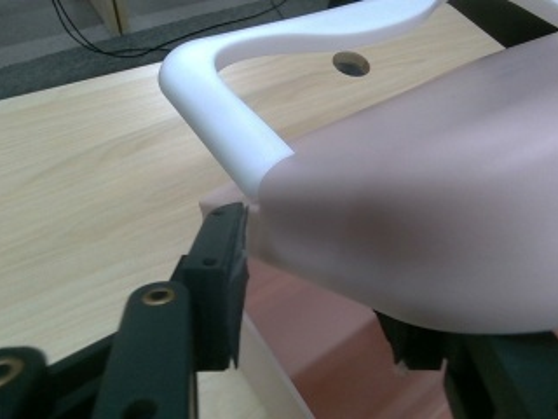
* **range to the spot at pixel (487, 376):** 62 millimetres
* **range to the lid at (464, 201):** 64 millimetres
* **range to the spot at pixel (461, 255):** 66 millimetres
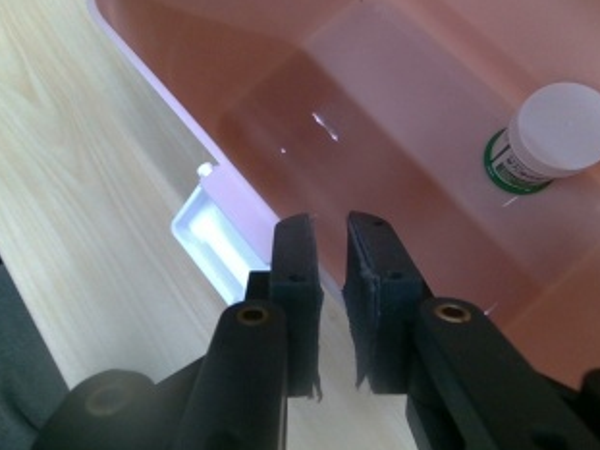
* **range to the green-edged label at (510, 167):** 213 millimetres
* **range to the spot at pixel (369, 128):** 250 millimetres
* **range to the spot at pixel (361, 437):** 222 millimetres
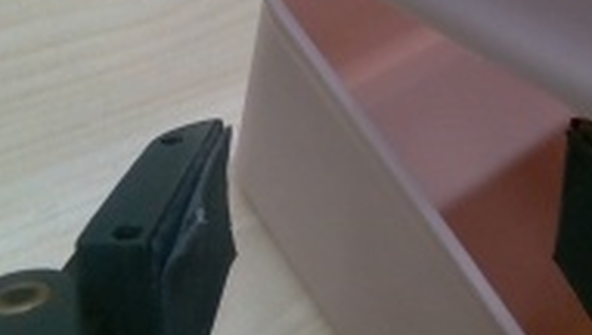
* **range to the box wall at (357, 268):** 187 millimetres
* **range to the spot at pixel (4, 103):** 258 millimetres
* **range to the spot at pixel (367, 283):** 187 millimetres
